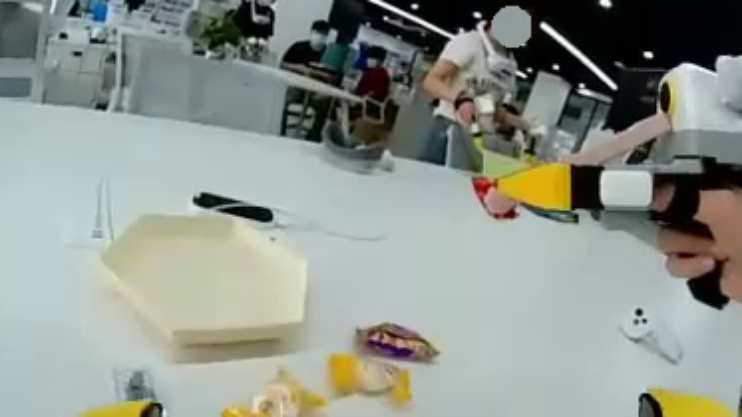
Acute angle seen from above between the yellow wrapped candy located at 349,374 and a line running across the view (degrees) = 1
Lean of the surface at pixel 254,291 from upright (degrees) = 87
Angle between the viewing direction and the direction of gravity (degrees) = 72
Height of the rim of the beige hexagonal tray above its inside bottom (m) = 0.027
